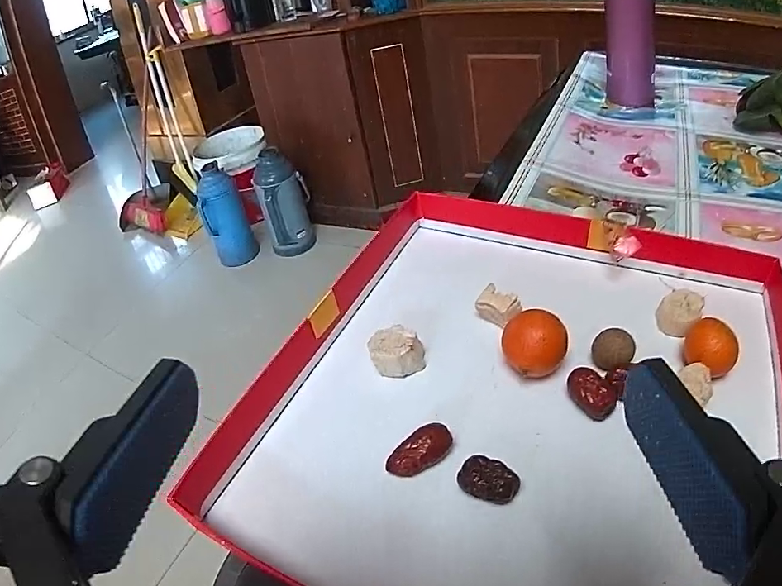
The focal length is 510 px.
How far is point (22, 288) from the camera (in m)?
1.79
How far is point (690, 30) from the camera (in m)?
1.15
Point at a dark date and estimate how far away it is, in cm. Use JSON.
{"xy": [485, 478], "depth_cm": 19.1}
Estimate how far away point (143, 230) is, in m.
2.06
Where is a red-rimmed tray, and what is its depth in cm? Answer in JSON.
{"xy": [581, 579], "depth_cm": 15.8}
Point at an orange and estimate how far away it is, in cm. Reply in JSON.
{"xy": [536, 340], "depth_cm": 23.5}
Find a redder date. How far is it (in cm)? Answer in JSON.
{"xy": [425, 445], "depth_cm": 20.8}
